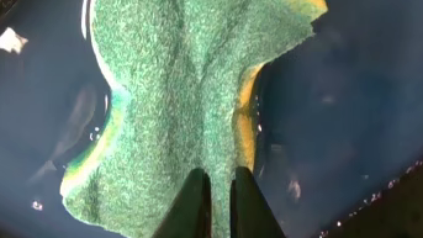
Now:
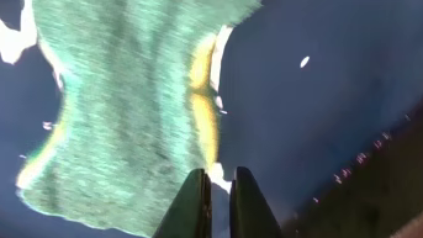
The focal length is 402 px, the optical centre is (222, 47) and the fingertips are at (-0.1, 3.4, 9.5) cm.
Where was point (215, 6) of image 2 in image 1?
[269, 33]
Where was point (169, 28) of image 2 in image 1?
[223, 52]
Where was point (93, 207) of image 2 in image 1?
[132, 219]
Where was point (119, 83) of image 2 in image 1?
[170, 101]
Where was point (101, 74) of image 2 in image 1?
[155, 92]
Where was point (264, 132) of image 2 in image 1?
[298, 153]
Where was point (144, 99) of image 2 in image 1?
[192, 117]
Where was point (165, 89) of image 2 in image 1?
[214, 109]
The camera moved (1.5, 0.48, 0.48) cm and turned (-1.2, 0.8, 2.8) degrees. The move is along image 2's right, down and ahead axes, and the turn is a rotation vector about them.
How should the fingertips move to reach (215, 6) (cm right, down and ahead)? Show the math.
Match in image 1: (269, 33)
Lens distortion: small
Without the rotation = (269, 33) rotated by (1.2, -0.8, -2.8) degrees = (262, 22)
Parallax in x = 262 − 215 = 47 px
Pixels from centre = 262 − 222 = 40 px
Depth = (focal length × move right − pixels from centre × move ahead) / parallax = (402 × 1.5 − 40 × 0.48) / 47 = (603 − 19.2) / 47 = 583.8 / 47 = 12.4 cm
Right of the camera = (x − centre x) × depth / focal length = (215 − 222) × 12.4 / 402 = -0.2 cm
Down from the camera = (y − centre y) × depth / focal length = (6 − 47) × 12.4 / 402 = -1.3 cm
From the fingertips = (right, down, depth) − fingertips = (-0.2, -1.3, 12.4) − (-0.1, 3.4, 9.5) = (-0.1, -4.7, 2.9) cm
Between the fingers? no
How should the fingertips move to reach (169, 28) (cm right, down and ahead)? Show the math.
Match in image 1: (223, 52)
Lens distortion: small
Without the rotation = (223, 52) rotated by (1.2, -0.8, -2.8) degrees = (217, 44)
Parallax in x = 217 − 169 = 48 px
Pixels from centre = 217 − 222 = -5 px
Depth = (focal length × move right − pixels from centre × move ahead) / parallax = (402 × 1.5 − (-5) × 0.48) / 48 = (603 − (-2.4)) / 48 = 605.4 / 48 = 12.6 cm
Right of the camera = (x − centre x) × depth / focal length = (169 − 222) × 12.6 / 402 = -1.7 cm
Down from the camera = (y − centre y) × depth / focal length = (28 − 47) × 12.6 / 402 = -0.6 cm
From the fingertips = (right, down, depth) − fingertips = (-1.7, -0.6, 12.6) − (-0.1, 3.4, 9.5) = (-1.6, -4.0, 3.1) cm
Between the fingers? no
